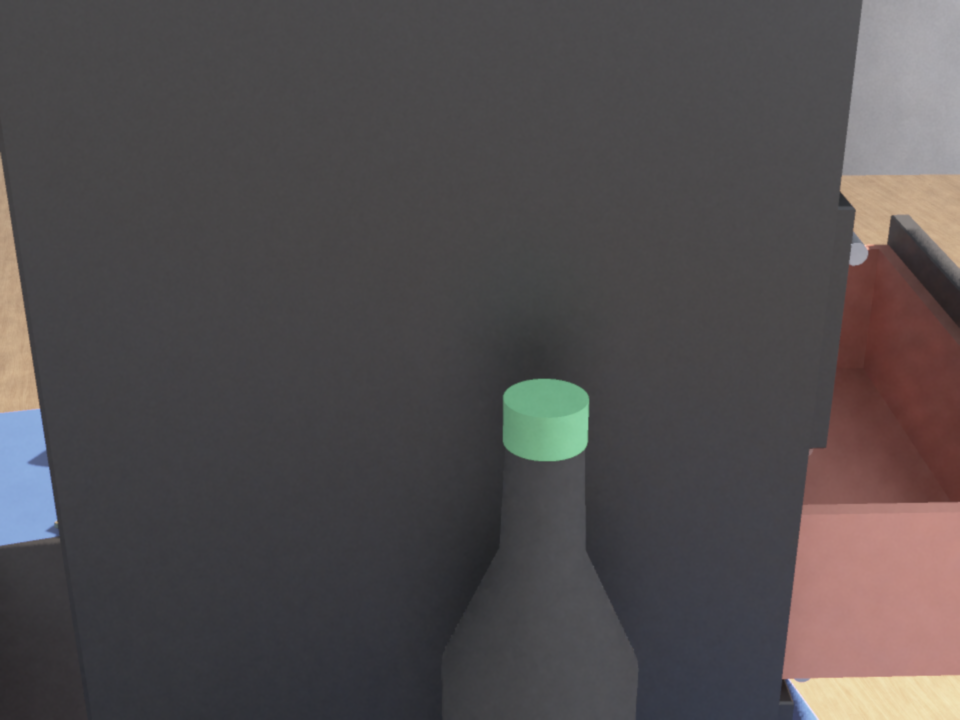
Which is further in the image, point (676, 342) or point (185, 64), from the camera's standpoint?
point (676, 342)

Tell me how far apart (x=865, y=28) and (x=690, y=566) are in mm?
223

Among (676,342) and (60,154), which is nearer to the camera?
(60,154)

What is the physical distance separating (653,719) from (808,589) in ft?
0.290

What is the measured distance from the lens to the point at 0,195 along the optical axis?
173.01 inches

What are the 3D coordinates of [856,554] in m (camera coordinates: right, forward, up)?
(0.161, 0.586, -0.083)

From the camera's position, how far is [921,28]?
490mm

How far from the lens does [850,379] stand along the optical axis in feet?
2.890

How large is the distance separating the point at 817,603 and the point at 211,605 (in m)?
0.260

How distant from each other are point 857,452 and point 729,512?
267mm

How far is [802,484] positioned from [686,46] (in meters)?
0.186

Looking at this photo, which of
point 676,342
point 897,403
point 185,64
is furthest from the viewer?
point 897,403

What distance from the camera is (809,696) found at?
2168mm

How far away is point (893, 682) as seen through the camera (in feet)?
7.216

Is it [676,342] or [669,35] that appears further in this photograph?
[676,342]

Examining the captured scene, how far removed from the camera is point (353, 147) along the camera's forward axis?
485 millimetres

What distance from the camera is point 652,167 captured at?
0.492 m

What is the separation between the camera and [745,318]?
1.701 ft

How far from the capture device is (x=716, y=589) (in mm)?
571

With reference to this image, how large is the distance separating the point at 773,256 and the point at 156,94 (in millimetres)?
230

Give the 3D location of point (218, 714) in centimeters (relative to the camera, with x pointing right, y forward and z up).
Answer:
(-11.3, 59.1, -15.3)

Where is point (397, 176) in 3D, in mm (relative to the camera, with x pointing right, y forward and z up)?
(-29, 490, 66)

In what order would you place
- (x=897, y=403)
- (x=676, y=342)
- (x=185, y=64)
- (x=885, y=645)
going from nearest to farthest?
(x=185, y=64)
(x=676, y=342)
(x=885, y=645)
(x=897, y=403)
